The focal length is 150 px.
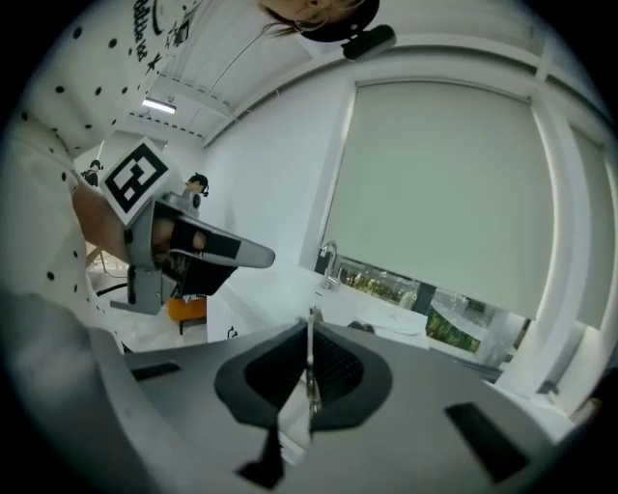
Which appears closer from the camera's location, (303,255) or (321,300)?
(321,300)

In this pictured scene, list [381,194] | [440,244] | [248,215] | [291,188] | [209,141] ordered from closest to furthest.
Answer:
[440,244] < [381,194] < [291,188] < [248,215] < [209,141]

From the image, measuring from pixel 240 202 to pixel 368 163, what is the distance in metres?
1.259

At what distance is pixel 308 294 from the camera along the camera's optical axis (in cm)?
73.4

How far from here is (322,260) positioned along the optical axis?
3.642 feet

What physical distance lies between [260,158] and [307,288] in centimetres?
133.7

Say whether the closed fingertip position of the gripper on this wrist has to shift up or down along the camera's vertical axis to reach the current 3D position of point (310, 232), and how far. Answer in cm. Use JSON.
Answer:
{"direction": "up", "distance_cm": 17.4}

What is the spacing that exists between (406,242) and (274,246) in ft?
2.874

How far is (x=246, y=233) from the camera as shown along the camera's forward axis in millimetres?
1306

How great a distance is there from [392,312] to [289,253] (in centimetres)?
70.7

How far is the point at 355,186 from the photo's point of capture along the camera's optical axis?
3.003 ft

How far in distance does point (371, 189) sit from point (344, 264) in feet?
2.080

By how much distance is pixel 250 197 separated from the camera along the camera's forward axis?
1.311m

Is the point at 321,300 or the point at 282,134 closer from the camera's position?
the point at 321,300

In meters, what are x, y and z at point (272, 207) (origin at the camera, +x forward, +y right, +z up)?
(1.110, -0.295, 0.338)

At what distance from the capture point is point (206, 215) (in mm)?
2096

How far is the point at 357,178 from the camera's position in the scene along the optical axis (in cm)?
90.9

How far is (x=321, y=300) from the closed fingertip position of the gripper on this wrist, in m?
0.614

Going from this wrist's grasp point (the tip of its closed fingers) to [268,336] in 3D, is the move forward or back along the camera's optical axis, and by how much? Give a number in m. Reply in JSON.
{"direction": "back", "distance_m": 0.028}

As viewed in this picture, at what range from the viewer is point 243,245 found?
5.23 inches

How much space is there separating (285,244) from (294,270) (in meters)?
0.222

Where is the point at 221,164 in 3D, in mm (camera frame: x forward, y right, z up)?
(1931, -1422, 1386)

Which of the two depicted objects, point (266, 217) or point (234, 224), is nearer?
point (266, 217)

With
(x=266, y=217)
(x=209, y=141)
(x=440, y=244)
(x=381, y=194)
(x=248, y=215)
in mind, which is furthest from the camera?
(x=209, y=141)

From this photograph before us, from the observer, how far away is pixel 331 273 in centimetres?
74.1

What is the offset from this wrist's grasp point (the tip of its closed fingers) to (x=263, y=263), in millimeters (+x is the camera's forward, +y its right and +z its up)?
(46, -44, 38)

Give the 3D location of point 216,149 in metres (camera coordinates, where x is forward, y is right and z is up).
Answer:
(2.256, -1.855, 2.023)
